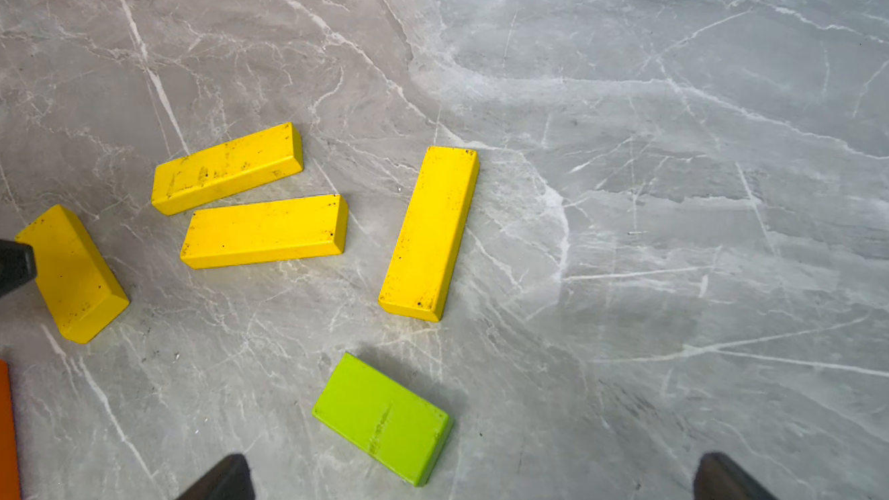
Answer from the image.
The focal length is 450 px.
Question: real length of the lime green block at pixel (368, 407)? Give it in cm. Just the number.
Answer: 5.9

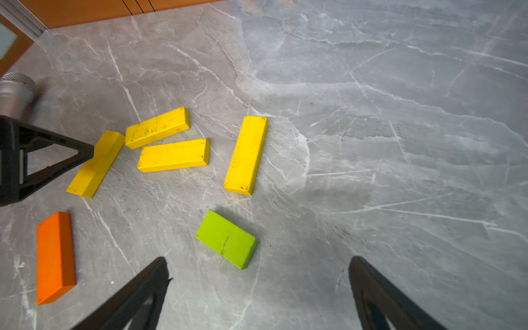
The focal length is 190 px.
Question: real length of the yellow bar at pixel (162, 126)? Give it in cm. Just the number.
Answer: 9.5

